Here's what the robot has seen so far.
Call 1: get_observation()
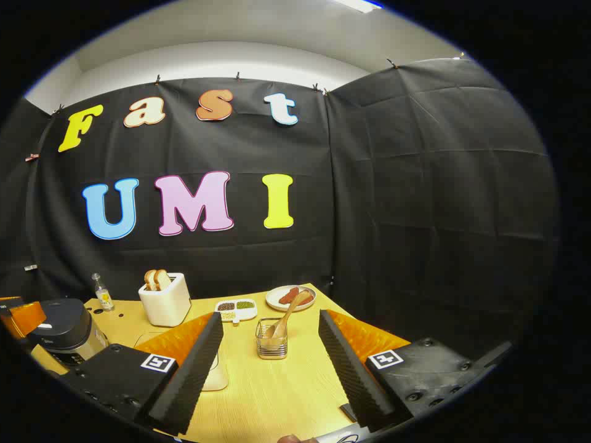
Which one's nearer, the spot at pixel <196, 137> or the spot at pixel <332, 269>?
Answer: the spot at pixel <196, 137>
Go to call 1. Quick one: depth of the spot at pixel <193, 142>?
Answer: 84.1 cm
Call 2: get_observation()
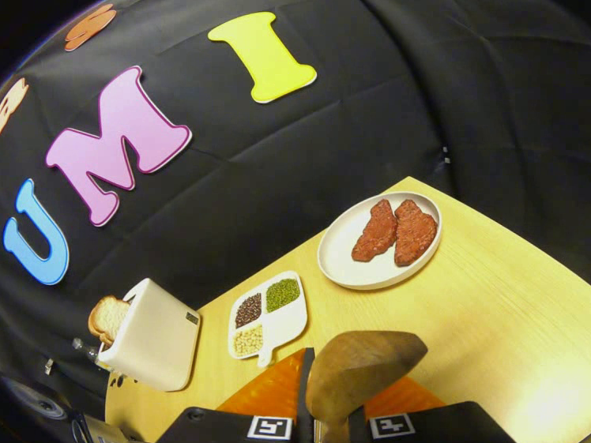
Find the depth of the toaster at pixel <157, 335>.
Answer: 37.1 cm
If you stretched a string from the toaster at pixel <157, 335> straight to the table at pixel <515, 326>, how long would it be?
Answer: 53.1 cm
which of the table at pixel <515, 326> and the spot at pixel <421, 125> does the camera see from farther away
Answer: the spot at pixel <421, 125>
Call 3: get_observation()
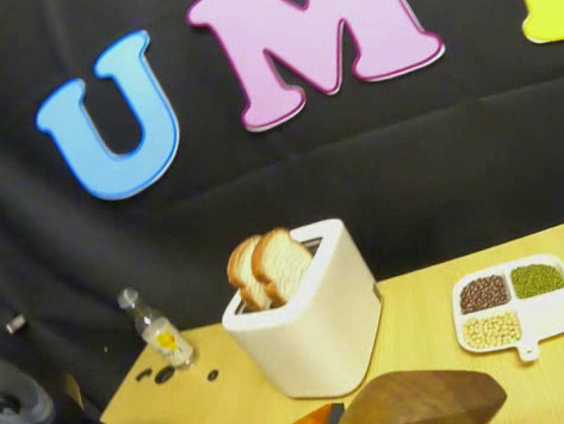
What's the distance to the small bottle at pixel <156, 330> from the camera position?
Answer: 62.6 cm
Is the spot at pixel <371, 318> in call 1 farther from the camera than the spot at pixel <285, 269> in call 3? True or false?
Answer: true
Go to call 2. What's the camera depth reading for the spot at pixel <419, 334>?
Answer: 21.6 cm
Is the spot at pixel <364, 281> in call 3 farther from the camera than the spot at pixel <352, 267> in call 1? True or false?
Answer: false
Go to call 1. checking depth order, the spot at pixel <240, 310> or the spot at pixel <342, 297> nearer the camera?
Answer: the spot at pixel <240, 310>
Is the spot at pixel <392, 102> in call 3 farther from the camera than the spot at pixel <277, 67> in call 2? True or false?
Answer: true
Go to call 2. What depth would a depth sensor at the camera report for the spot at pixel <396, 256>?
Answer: 30.7 cm
